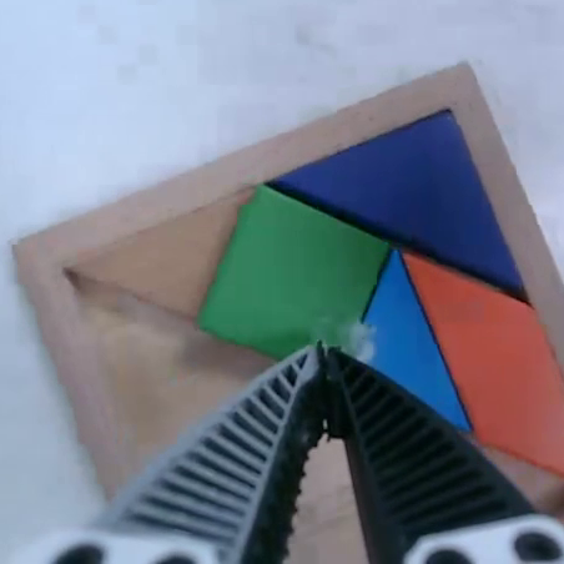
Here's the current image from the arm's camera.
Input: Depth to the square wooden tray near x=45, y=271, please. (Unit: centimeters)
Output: Depth: 13.6 centimeters.
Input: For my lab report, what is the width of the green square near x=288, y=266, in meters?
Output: It measures about 0.037 meters.
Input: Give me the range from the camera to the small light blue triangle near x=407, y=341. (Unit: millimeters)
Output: Close to 137 millimeters.
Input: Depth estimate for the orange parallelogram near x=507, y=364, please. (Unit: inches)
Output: The orange parallelogram near x=507, y=364 sits about 5.5 inches away.
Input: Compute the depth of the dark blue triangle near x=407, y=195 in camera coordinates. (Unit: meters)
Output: The dark blue triangle near x=407, y=195 sits about 0.140 meters away.
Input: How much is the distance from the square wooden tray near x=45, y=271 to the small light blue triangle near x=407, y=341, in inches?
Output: 3.5 inches
